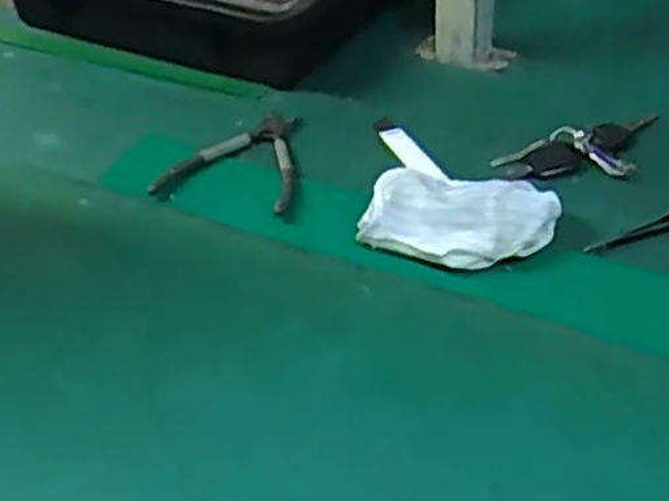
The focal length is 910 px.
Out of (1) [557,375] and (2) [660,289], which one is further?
(2) [660,289]

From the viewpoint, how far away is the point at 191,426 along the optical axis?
529 mm

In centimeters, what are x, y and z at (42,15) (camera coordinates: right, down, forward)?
(-28.3, -22.8, 88.0)

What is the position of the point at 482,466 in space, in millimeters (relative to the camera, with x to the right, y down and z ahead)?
(77, 112, 472)

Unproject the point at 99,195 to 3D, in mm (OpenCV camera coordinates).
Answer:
(-178, -42, 688)

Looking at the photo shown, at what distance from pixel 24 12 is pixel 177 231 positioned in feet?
1.207

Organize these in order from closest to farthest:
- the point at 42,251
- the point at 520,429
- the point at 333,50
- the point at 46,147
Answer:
the point at 520,429, the point at 42,251, the point at 46,147, the point at 333,50

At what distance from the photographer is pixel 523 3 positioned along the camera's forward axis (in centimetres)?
94.0

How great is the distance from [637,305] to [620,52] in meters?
0.340

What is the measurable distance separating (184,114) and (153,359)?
282 mm

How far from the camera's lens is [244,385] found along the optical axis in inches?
21.41

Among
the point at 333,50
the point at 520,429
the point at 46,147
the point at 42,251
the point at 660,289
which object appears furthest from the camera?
the point at 333,50

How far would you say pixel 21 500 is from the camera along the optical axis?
1.661 ft

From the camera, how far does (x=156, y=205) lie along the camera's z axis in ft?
2.210

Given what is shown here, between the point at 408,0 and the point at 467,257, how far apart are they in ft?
1.456

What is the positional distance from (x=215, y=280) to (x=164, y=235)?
0.065 m

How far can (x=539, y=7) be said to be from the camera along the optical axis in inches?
36.70

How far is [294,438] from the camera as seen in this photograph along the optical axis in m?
0.504

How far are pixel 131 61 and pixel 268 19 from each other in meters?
0.158

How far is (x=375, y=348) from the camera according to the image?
1.785 ft

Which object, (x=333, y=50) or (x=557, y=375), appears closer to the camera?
(x=557, y=375)

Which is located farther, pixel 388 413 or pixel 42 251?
pixel 42 251

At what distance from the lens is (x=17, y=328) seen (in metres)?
0.610
